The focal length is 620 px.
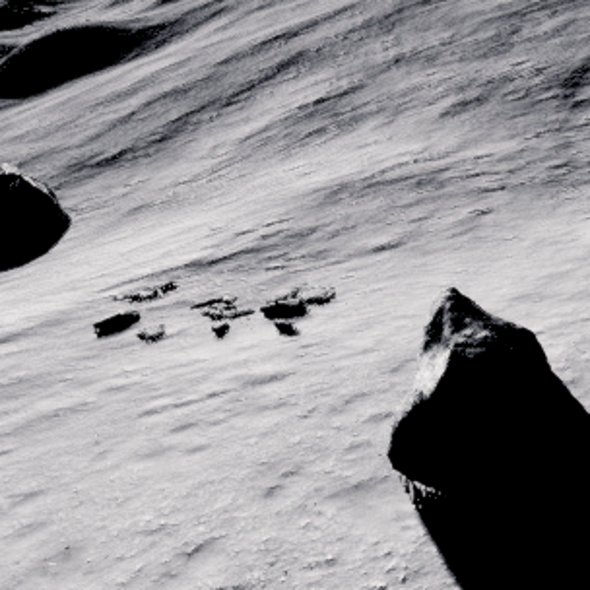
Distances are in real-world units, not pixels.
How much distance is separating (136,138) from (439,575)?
69.4 meters

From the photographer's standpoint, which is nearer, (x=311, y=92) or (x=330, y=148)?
(x=330, y=148)

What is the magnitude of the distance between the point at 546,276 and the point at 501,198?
8.80m

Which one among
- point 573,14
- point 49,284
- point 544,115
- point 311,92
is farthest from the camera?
point 311,92

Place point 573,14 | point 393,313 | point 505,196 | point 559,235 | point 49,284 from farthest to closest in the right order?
point 573,14 → point 49,284 → point 505,196 → point 559,235 → point 393,313

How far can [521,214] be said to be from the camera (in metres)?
22.5

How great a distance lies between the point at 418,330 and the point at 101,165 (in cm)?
5789

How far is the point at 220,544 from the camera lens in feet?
28.9

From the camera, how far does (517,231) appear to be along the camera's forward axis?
68.8 feet

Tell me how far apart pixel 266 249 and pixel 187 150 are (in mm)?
37247

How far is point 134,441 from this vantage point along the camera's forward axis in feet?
40.7

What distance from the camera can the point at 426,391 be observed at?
7812 mm

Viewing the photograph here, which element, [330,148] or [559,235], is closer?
[559,235]

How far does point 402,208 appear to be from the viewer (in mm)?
26258

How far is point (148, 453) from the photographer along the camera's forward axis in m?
11.8

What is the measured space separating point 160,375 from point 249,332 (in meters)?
2.79

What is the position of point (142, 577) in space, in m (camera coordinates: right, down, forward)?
(-2.00, 3.84, 8.65)

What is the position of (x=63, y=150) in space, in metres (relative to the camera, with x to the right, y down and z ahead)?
(-25.22, -15.96, 78.08)

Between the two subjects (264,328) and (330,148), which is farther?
(330,148)

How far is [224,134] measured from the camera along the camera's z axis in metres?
60.3

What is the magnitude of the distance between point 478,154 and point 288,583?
27.7 metres

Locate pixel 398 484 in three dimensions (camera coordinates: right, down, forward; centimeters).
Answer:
(156, 284, 898)

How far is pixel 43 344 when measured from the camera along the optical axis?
67.4 feet
